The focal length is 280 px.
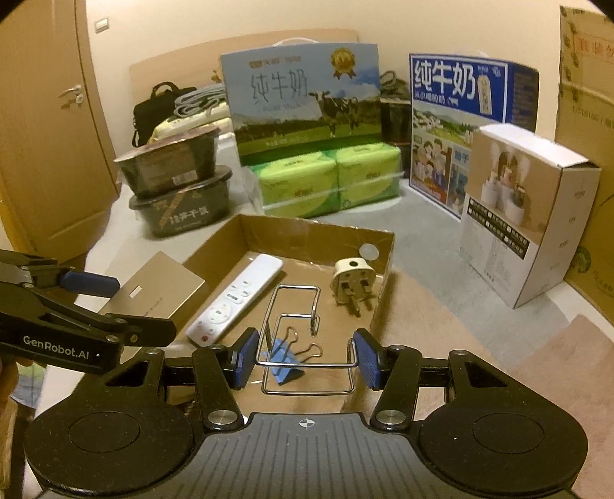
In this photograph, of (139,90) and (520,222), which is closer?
(520,222)

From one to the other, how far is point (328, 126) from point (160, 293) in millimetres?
401

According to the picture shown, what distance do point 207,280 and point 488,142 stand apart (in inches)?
14.78

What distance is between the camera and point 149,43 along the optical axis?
3.239 feet

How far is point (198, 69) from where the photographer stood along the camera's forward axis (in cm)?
113.5

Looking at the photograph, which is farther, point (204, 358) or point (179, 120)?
point (179, 120)

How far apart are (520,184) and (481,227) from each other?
89mm

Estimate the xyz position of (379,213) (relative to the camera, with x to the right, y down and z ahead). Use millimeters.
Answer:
(126, -88, 477)

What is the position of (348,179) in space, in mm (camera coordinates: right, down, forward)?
(70, -144, 461)

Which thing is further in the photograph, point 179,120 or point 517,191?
point 179,120

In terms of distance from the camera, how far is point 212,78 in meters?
1.153

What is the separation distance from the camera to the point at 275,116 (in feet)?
1.393

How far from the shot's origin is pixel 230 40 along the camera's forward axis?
3.669ft

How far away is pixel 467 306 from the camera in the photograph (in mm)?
297

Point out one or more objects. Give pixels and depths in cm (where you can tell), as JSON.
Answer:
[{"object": "white product box", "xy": [526, 215], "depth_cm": 23.2}, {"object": "blue binder clip", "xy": [285, 372]}, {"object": "white plug adapter", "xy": [351, 280], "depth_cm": 29.8}, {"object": "white remote", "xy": [234, 299], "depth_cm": 32.0}, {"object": "wire rack", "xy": [306, 368]}]

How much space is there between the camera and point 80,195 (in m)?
1.283

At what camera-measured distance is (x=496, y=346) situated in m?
0.248

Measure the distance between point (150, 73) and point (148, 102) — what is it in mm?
177
